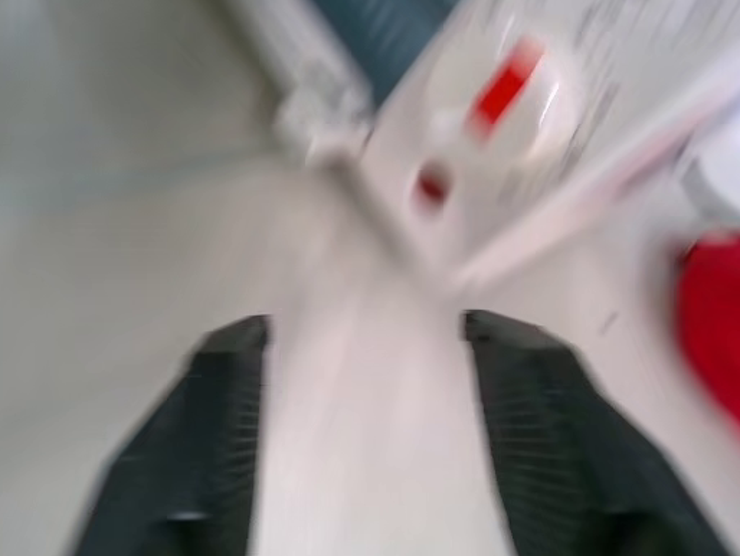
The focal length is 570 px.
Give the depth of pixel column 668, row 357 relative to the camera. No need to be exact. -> About 31 cm.
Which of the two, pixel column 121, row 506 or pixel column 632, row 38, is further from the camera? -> I'd go with pixel column 632, row 38.
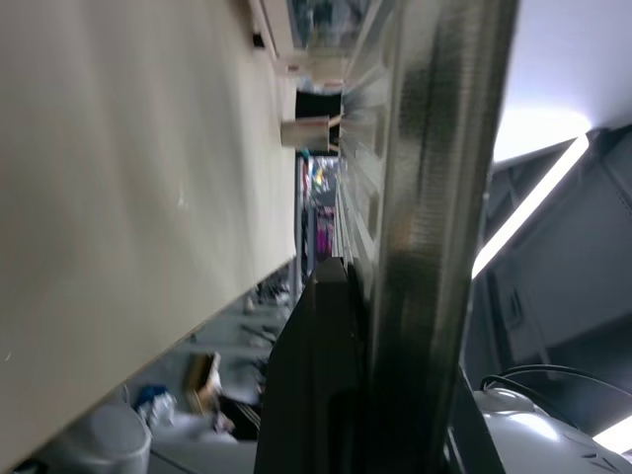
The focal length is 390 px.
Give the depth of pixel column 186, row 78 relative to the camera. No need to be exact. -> About 20 cm.
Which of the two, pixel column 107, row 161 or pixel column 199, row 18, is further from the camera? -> I'd go with pixel column 199, row 18.
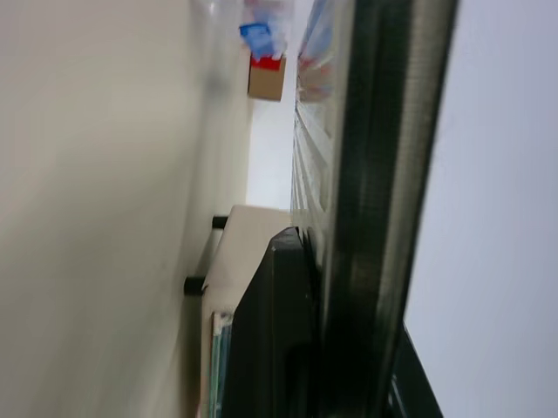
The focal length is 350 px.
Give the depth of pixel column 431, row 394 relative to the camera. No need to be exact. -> About 6 cm.
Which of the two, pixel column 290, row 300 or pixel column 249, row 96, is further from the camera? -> I'd go with pixel column 249, row 96.
